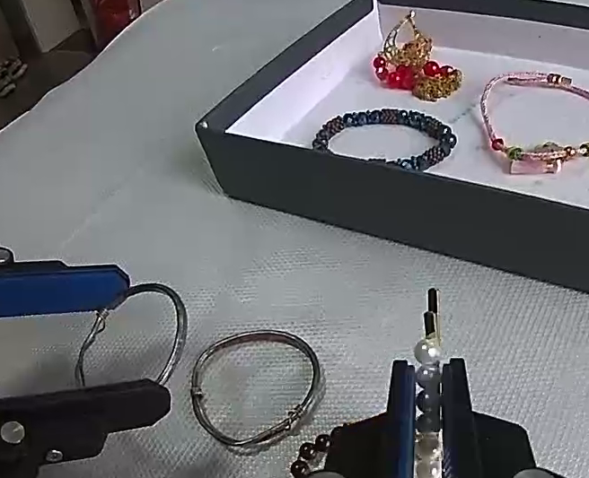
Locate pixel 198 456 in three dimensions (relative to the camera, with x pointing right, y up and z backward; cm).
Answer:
(-3.4, -7.1, -17.3)

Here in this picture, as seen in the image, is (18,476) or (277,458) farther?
(277,458)

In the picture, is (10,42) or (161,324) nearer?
(161,324)

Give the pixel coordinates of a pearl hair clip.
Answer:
(427, 465)

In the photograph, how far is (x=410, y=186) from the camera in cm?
18.8

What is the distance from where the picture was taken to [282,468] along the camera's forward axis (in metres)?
0.163

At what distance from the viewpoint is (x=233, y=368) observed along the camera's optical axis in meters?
0.195

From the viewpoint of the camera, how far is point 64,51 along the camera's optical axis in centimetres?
289.4

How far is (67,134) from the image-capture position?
0.373 metres

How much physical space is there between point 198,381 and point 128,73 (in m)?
0.306

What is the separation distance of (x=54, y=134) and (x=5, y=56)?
3.242 meters

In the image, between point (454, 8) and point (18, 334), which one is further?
point (454, 8)

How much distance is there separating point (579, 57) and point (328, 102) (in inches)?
5.76

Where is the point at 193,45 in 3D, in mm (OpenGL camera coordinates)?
(-87, 154, -424)

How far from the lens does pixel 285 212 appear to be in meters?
0.248

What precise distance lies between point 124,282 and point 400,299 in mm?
102

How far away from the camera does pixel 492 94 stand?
0.273 metres

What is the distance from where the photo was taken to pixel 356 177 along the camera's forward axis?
20.1 cm
